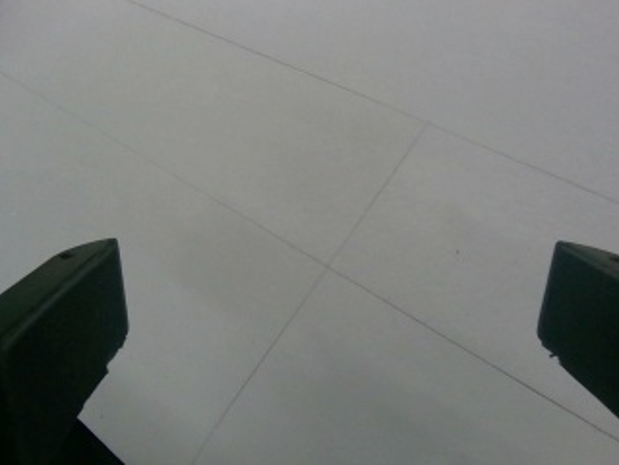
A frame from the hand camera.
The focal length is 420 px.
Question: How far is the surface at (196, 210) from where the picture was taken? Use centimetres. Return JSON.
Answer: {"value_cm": 20.5}

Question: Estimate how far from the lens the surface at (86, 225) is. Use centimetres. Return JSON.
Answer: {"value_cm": 20.7}

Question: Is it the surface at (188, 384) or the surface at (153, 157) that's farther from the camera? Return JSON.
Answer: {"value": "surface at (153, 157)"}

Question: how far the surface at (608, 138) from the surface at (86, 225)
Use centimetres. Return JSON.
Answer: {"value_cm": 25.6}

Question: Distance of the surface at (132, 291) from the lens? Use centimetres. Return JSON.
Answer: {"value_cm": 18.9}

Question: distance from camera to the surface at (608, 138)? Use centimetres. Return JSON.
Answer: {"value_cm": 20.1}

